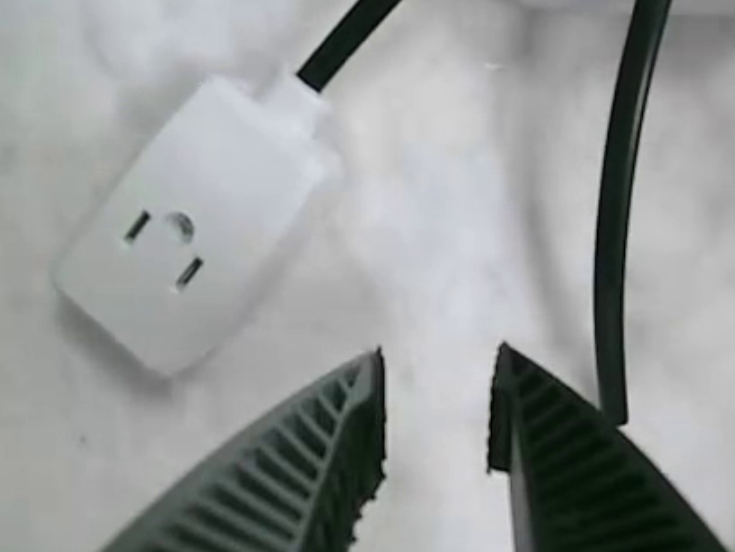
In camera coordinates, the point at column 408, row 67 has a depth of 13.2 centimetres.
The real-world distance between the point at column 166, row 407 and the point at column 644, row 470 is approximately 8.7 centimetres.
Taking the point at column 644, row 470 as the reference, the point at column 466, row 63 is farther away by 3.4 centimetres.
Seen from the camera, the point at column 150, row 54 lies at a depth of 13.9 centimetres.
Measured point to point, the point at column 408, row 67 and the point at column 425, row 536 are 8.2 centimetres apart.
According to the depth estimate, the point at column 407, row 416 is 14.4 centimetres from the camera.
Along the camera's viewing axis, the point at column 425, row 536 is 14.8 centimetres out.
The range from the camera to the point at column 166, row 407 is 15.1 centimetres.
